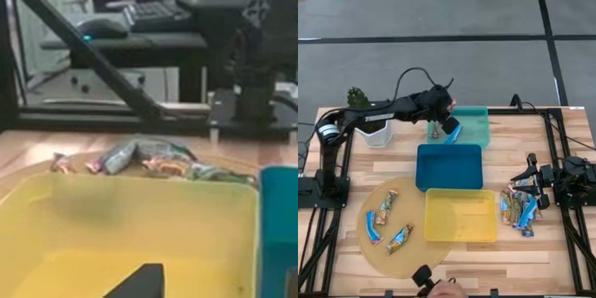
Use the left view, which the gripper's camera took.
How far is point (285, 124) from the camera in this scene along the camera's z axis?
0.723 m

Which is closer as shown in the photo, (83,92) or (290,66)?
(290,66)

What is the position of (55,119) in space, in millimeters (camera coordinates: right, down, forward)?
(-136, -42, 797)

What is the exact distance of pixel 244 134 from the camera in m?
0.749

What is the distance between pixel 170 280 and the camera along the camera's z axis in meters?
0.416

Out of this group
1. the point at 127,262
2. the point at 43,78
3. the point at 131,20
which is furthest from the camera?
the point at 131,20

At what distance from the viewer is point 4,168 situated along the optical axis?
0.657m

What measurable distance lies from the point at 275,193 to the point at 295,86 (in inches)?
16.42

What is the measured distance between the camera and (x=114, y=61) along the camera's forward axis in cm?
120.4

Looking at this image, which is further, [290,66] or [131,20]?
[131,20]

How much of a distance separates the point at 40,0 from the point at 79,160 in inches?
9.09

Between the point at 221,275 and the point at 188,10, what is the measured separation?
3.232 ft

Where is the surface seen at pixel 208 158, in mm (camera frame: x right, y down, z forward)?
(75, 13, 671)

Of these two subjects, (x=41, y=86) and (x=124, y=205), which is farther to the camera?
(x=41, y=86)

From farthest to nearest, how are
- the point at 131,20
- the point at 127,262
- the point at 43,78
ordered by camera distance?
the point at 131,20 > the point at 43,78 > the point at 127,262

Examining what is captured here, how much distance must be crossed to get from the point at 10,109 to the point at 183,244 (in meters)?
0.459

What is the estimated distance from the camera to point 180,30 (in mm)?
1285

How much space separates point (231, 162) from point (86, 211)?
0.279m

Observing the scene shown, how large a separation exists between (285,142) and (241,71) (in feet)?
0.375

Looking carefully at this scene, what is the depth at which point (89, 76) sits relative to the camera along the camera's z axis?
86.5 cm

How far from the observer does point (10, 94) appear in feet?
2.578

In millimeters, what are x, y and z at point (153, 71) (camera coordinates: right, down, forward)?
(14, -180, 1278)

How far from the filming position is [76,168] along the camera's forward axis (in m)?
0.646
